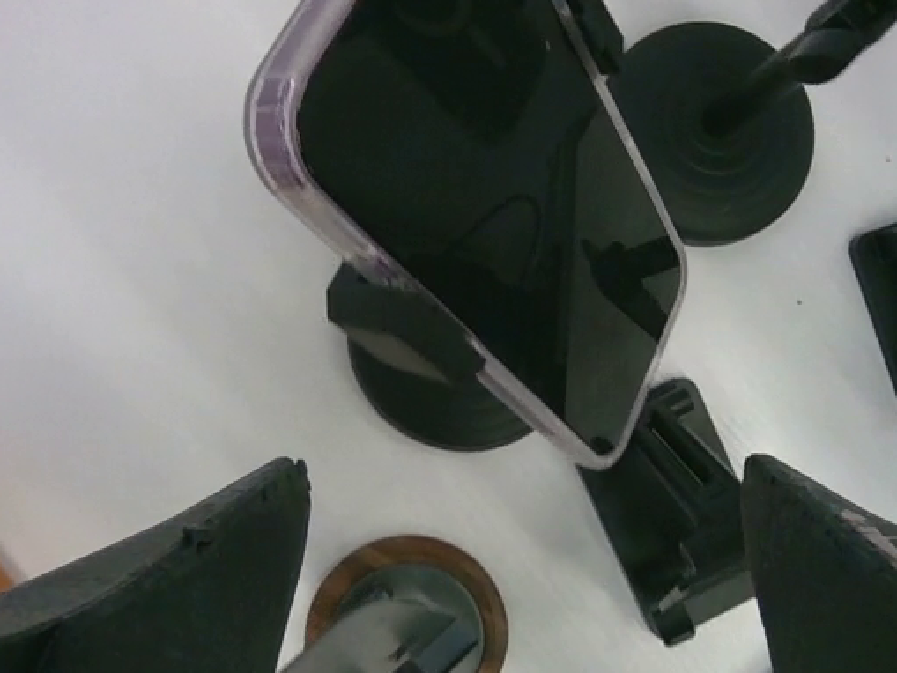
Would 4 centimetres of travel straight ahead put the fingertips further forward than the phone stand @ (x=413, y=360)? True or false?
True
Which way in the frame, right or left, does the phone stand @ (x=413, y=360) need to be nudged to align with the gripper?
Right
